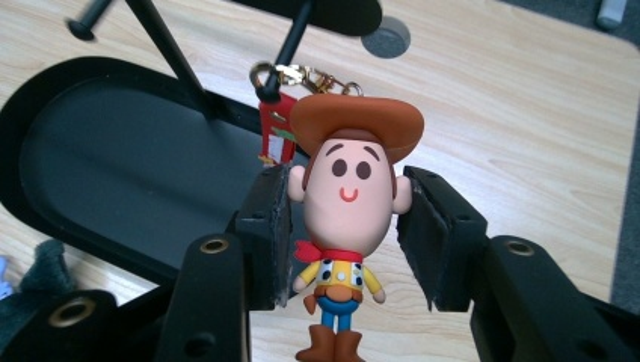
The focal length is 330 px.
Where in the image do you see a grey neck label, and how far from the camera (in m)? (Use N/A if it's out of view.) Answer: N/A
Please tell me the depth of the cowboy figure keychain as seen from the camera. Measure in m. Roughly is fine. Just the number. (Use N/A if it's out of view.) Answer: 0.09
